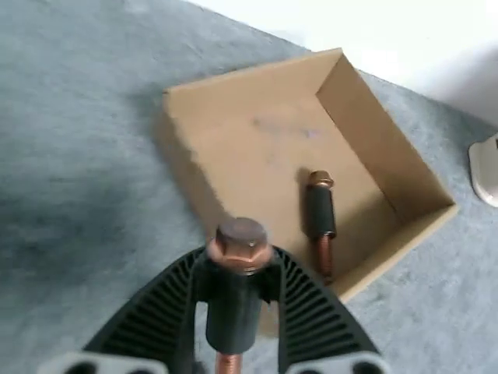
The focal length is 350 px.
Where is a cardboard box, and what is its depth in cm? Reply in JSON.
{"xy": [243, 134], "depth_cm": 26.8}
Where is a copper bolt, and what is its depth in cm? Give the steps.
Location: (241, 248)
Edge pixels: (216, 231), (269, 260)
Apparent size = sqrt((269 - 216)**2 + (260 - 231)**2) = 60 px
True size ~ 1.9 cm
Distance = focal length * true size / apparent size = 350 * 1.9 / 60 = 11.1 cm
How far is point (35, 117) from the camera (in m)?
0.22
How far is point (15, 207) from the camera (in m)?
0.19
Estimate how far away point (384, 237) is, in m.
0.27
